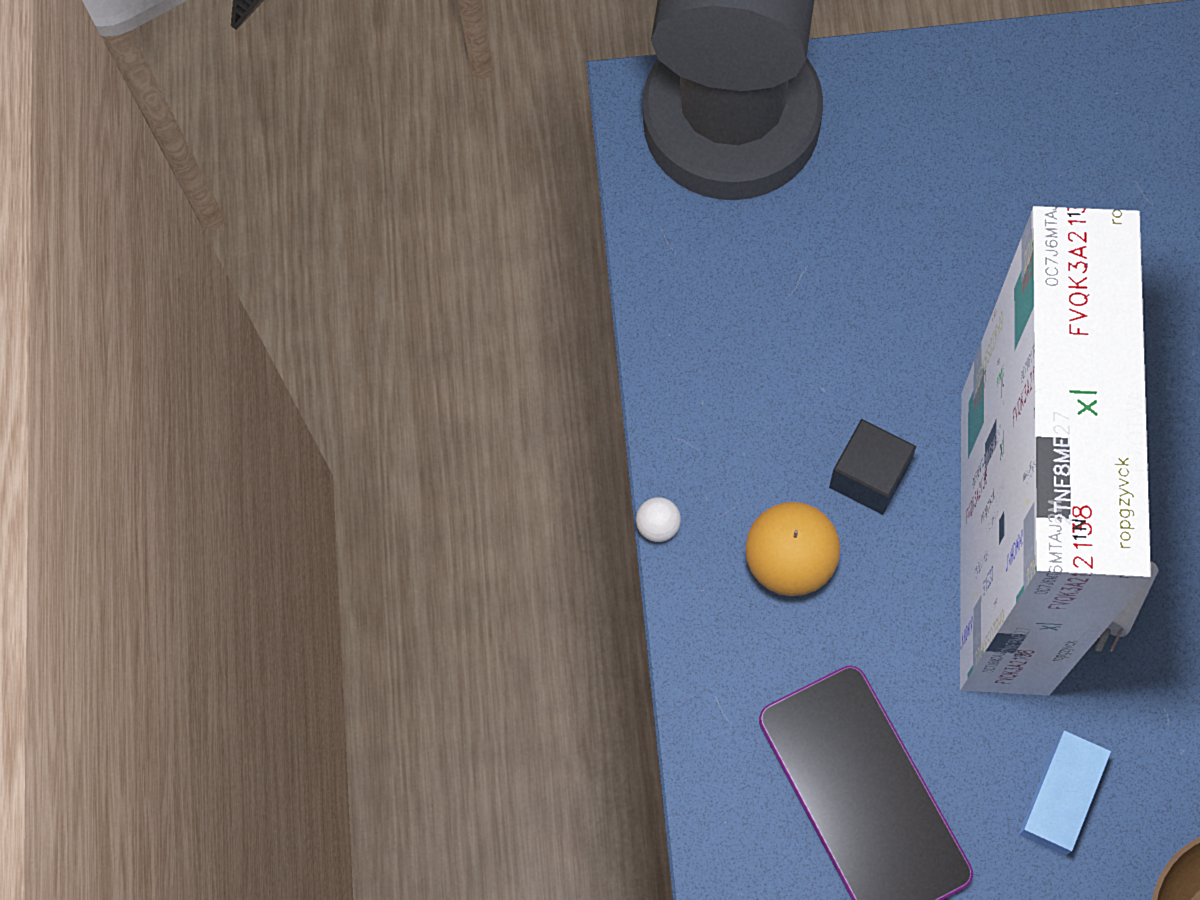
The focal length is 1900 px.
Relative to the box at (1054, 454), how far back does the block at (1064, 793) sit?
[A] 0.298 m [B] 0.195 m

[B]

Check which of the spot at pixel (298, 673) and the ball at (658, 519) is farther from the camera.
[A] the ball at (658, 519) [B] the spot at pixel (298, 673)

[B]

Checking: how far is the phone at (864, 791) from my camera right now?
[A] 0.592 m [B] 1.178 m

[B]

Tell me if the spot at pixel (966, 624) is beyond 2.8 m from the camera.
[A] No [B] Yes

[A]

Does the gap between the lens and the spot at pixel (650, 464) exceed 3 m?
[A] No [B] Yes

[A]

